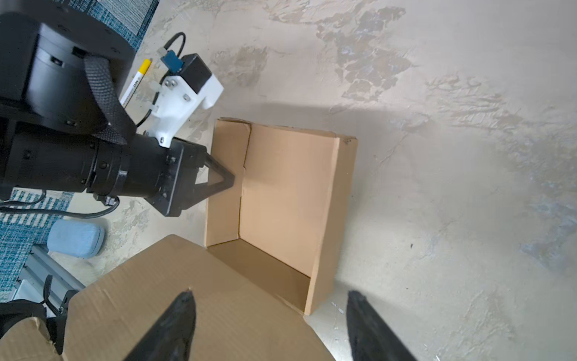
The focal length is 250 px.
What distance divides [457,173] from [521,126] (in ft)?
0.242

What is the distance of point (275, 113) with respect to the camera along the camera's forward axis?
401 millimetres

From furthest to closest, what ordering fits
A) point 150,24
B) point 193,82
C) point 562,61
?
point 150,24 → point 562,61 → point 193,82

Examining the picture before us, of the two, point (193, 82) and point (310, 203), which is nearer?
point (193, 82)

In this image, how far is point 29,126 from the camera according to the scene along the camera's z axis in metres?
0.158

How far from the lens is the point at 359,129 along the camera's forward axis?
0.341 metres

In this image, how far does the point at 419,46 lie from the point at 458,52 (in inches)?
1.78

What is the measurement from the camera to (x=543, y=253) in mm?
248

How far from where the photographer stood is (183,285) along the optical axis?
0.807 ft

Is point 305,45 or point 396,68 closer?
point 396,68

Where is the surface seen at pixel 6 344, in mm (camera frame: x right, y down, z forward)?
(-214, 115, 179)

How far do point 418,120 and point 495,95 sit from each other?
0.257 feet

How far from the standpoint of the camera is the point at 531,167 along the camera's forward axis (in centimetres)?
26.7

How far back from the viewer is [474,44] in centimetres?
31.6

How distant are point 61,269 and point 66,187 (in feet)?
1.557

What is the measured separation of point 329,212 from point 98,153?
0.201m

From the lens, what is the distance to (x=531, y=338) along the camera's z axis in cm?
23.8

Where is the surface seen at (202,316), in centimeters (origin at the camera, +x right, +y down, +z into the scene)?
(-7.6, 11.0, 22.0)

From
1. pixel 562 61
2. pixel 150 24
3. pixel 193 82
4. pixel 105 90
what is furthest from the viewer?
pixel 150 24

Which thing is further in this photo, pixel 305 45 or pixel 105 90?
pixel 305 45

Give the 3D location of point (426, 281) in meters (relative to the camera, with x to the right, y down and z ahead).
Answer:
(0.138, 0.094, 0.273)

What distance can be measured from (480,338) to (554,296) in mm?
68

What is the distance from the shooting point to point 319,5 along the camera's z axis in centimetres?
42.7
